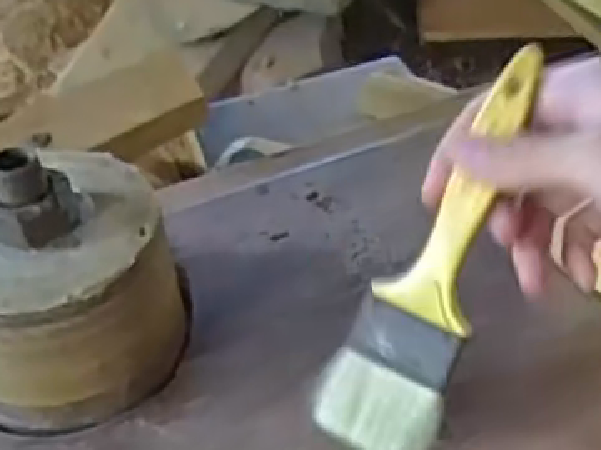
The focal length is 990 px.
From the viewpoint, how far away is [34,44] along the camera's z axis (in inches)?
82.00

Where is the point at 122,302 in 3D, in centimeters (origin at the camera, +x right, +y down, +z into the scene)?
(-7.2, 3.2, 42.3)

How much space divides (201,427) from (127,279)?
75 millimetres

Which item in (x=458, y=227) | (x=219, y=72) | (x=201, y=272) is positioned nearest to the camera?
(x=458, y=227)

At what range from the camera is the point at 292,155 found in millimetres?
607

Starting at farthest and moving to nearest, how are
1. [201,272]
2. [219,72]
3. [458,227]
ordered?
[219,72]
[201,272]
[458,227]

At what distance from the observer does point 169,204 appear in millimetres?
566

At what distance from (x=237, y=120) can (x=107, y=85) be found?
0.125 metres

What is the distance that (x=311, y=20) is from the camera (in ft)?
5.622

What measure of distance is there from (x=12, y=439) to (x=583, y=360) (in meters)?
0.256

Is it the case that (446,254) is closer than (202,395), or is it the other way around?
(446,254)

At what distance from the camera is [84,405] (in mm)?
450

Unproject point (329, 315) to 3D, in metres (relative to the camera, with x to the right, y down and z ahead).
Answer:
(0.014, 0.044, 0.480)

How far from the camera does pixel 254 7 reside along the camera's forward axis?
1.670m

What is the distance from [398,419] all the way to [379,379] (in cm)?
1.9

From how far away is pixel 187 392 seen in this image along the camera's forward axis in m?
0.457

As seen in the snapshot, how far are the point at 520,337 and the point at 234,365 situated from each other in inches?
5.25

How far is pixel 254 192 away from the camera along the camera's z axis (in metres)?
0.556

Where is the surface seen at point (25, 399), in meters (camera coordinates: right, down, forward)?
(-0.114, 0.074, 0.438)

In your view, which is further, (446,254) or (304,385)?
(304,385)

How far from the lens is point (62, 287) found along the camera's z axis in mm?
408

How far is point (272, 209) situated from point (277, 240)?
1.09 inches

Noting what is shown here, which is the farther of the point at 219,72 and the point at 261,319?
the point at 219,72
